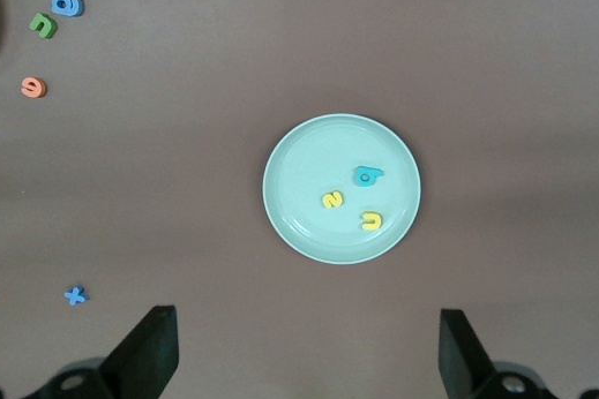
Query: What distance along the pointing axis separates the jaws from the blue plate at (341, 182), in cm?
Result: 41.8cm.
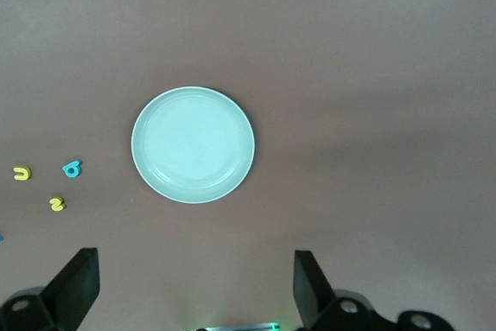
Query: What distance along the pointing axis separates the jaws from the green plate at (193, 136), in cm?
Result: 39.8cm.
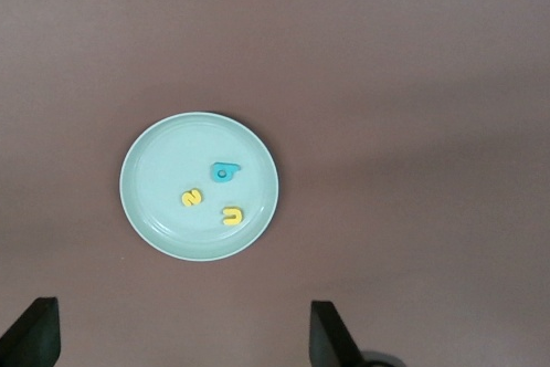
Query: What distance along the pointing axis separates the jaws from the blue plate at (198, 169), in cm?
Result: 38.8cm.
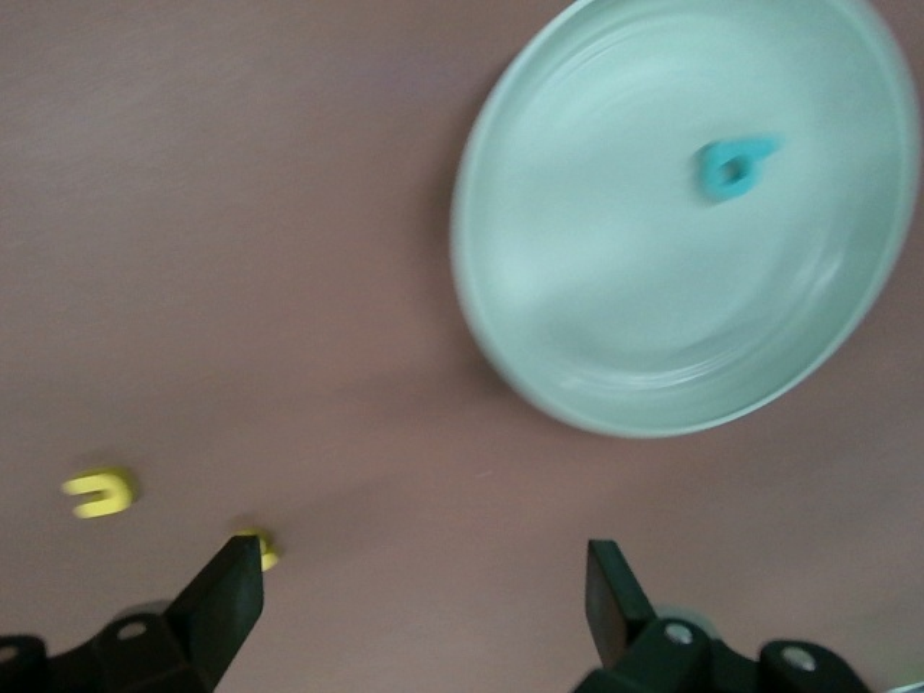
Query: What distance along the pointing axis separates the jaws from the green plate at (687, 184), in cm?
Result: 10.0cm.
